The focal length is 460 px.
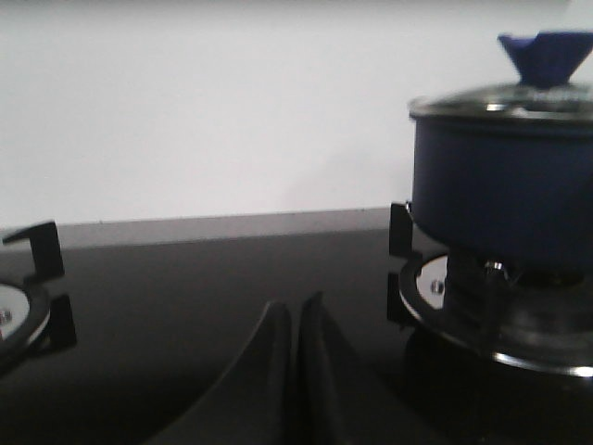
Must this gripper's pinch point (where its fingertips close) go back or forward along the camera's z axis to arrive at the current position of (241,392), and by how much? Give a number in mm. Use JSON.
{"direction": "back", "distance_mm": 44}

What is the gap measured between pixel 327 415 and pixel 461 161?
0.228 meters

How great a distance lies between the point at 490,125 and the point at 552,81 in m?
0.079

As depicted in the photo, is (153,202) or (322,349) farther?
(153,202)

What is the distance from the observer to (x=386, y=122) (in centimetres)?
56.3

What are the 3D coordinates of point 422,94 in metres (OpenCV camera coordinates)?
(0.153, -0.134, 0.557)

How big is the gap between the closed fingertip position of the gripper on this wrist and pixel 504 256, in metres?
0.189

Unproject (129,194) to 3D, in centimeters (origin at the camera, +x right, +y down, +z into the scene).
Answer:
(-20.2, -1.2, 55.3)

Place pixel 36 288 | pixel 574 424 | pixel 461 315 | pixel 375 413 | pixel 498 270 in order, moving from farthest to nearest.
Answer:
pixel 36 288, pixel 461 315, pixel 498 270, pixel 574 424, pixel 375 413

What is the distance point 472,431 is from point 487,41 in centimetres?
46.5

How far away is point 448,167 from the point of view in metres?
0.280

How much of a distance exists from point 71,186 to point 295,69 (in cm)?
29.7

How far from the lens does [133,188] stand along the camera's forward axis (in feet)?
1.810

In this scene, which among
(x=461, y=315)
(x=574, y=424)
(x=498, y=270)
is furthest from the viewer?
(x=461, y=315)

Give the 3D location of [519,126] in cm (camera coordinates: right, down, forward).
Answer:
(11.5, -4.0, 23.8)

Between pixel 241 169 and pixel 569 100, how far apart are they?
0.377 metres

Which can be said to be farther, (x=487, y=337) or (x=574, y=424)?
(x=487, y=337)

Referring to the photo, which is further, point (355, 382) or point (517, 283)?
point (517, 283)

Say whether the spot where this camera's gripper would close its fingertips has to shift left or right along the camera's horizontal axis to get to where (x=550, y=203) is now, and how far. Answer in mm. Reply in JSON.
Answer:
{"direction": "right", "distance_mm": 135}

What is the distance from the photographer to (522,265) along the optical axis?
26.1cm

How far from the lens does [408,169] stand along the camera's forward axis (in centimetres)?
58.2

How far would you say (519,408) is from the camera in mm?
244

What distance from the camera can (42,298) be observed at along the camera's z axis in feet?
1.177

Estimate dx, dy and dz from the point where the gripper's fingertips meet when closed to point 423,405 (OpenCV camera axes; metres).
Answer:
(0.068, 0.075, 0.131)

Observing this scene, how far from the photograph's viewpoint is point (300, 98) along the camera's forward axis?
543 millimetres

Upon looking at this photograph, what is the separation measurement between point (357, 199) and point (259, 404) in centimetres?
52.5

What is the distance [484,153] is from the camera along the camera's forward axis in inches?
10.09
